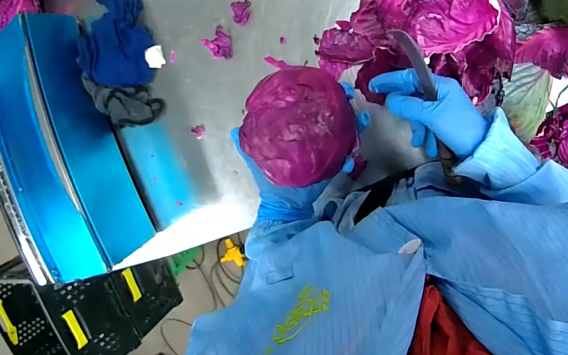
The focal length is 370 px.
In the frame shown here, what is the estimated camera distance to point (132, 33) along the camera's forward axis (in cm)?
57.7

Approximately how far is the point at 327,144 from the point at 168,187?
16.45 inches

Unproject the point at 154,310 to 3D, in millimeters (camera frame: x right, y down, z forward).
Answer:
(-449, 464, 1173)

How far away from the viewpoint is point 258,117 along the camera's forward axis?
344 mm

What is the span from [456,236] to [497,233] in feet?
0.117

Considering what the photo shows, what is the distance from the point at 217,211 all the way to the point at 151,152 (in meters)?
0.170

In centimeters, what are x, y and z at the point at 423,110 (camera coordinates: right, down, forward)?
(13.6, -6.4, 33.9)

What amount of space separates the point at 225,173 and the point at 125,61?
0.270m

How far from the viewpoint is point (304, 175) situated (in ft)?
1.156

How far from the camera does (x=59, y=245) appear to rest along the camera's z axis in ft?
1.889

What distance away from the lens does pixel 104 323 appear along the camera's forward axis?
97.8 centimetres

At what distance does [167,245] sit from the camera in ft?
2.202

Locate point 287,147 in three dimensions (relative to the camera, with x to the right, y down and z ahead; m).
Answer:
(0.003, -0.028, 0.338)

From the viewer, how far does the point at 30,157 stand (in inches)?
21.16

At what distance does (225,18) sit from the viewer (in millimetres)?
548

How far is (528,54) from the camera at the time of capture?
410 millimetres

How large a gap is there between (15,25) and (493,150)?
28.98 inches
